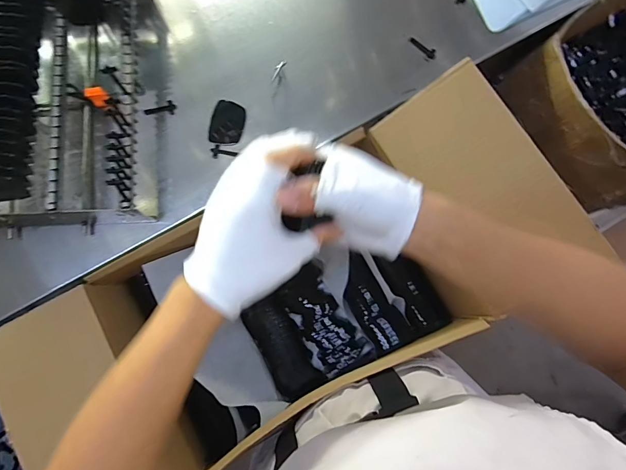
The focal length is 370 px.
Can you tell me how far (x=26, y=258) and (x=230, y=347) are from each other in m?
0.447

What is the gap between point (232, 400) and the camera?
17.87 inches

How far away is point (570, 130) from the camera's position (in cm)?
51.6

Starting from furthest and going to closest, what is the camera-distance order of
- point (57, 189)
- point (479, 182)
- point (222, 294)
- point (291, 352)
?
point (291, 352), point (479, 182), point (57, 189), point (222, 294)

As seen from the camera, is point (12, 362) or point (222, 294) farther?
point (12, 362)

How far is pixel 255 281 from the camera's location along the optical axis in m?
0.280

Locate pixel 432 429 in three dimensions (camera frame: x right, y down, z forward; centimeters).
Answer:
(6.8, 11.2, 22.3)

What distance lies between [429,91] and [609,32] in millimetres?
380

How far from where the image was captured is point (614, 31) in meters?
0.586

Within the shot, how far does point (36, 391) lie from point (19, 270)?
0.332 metres

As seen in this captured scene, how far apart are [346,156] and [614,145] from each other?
408 millimetres

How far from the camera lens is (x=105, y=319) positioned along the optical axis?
1.405 feet

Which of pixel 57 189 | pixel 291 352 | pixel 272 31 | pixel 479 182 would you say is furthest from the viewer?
pixel 291 352

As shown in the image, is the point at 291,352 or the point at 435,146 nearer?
the point at 435,146

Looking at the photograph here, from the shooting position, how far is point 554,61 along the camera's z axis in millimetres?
496

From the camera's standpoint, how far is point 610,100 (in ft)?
1.870

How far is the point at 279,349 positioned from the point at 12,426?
306mm

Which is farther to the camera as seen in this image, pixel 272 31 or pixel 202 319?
pixel 272 31

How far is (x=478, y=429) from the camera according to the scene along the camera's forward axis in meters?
0.218

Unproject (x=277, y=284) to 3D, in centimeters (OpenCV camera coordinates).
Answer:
(-2.9, 3.8, 29.0)

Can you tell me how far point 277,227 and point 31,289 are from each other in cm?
61.1

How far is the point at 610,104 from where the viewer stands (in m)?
0.569

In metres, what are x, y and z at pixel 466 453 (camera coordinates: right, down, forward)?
(0.080, 0.115, 0.205)
